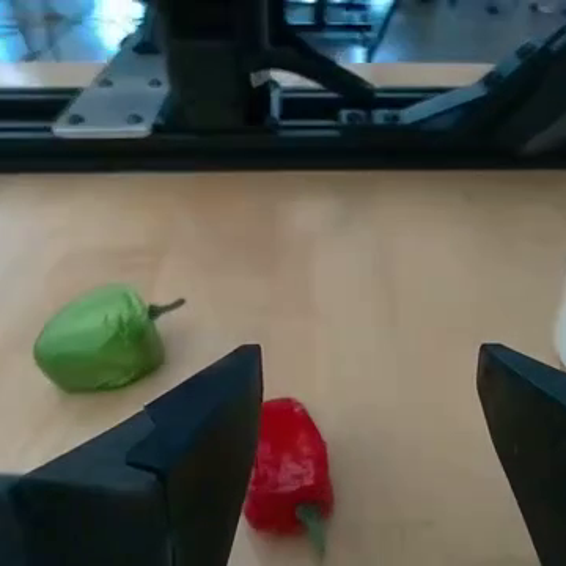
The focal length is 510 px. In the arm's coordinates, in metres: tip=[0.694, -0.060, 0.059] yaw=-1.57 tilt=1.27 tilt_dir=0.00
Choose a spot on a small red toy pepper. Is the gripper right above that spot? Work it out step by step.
Small red toy pepper: at (291, 497)
Spot straight below the gripper: (360, 499)
Gap right in the image ≈ -0.018 m
Gap up in the image ≈ -0.005 m
Image right, in the arm's axes = (cos(yaw), sin(yaw)) = (cos(-1.57), sin(-1.57)) = (0.001, -1.000)
Image up, in the arm's axes = (-sin(yaw), cos(yaw)) = (1.000, 0.001)
Move = gap right × image right + gap up × image up = -0.018 × (0.001, -1.000) + (-0.005) × (1.000, 0.001) = (-0.005, 0.018) m
Goal = tip + move = (0.694, -0.060) + (-0.005, 0.018) = (0.689, -0.042) m
Length of the move = √((-0.005)² + 0.018²) = 0.019 m
Lined up (within 0.02 m)? 0.019 < 0.02, so yes
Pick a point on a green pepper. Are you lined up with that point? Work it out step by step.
Green pepper: at (98, 345)
Spot straight below the gripper: (360, 499)
Gap right in the image ≈ -0.081 m
Gap up in the image ≈ 0.040 m
Image right, in the arm's axes = (cos(yaw), sin(yaw)) = (cos(-1.57), sin(-1.57)) = (0.001, -1.000)
Image up, in the arm's axes = (-sin(yaw), cos(yaw)) = (1.000, 0.001)
Move = gap right × image right + gap up × image up = -0.081 × (0.001, -1.000) + 0.040 × (1.000, 0.001) = (0.040, 0.081) m
Goal = tip + move = (0.694, -0.060) + (0.040, 0.081) = (0.734, 0.021) m
Length of the move = √(0.040² + 0.081²) = 0.090 m
Lined up (within 0.02 m)? 0.090 ≥ 0.02, so no
